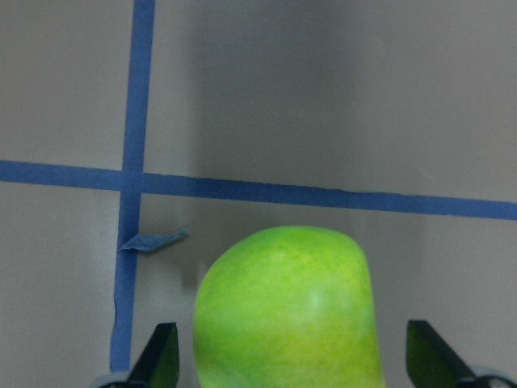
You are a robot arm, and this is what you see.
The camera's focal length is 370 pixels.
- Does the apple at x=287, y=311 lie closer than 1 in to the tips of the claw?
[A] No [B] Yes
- A
